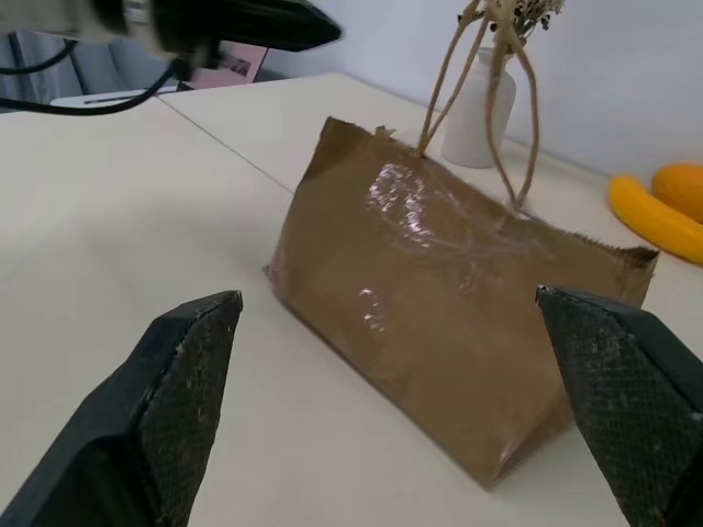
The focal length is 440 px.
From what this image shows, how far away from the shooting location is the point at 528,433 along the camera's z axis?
0.21 metres

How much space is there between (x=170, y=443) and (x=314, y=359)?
0.21 meters

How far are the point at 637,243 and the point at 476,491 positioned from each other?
1.196 feet

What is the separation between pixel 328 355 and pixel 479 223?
0.12 meters

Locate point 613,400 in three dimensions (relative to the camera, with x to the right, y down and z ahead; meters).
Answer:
(0.046, 0.024, 0.074)

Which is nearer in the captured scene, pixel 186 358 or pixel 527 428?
pixel 186 358

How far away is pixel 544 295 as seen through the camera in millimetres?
100

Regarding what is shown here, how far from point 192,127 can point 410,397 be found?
480mm

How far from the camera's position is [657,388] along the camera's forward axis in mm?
64

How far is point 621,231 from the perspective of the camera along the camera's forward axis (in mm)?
467

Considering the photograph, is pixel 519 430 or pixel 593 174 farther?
pixel 593 174

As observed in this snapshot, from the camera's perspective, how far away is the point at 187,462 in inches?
2.76

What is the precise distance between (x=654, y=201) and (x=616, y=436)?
0.49 meters

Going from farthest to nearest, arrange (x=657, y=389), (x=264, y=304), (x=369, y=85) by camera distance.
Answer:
(x=369, y=85) → (x=264, y=304) → (x=657, y=389)

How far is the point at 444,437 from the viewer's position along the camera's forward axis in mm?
234

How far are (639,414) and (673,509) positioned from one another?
13 millimetres

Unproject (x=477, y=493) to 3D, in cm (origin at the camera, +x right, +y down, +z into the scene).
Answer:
(6.5, 11.4, 21.2)

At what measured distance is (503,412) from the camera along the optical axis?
21.5 centimetres

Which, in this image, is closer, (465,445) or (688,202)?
(465,445)

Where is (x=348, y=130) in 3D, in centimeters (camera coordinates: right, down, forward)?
(0.2, -8.3, 27.2)

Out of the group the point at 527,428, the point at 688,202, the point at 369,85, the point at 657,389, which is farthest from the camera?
the point at 369,85

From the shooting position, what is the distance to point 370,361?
262 mm

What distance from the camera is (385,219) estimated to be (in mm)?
263
